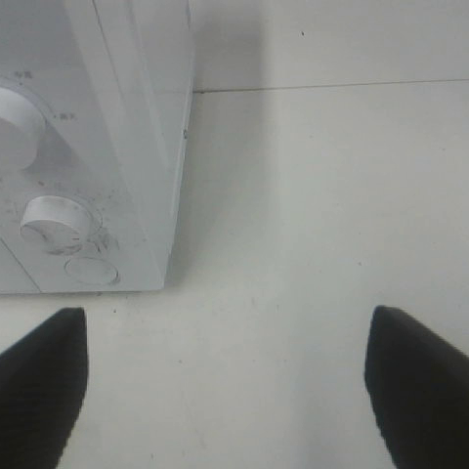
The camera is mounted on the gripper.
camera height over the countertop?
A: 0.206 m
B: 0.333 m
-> B
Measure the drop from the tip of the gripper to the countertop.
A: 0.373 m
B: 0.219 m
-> B
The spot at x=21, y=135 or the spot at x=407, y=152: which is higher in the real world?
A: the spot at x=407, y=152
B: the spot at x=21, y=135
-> B
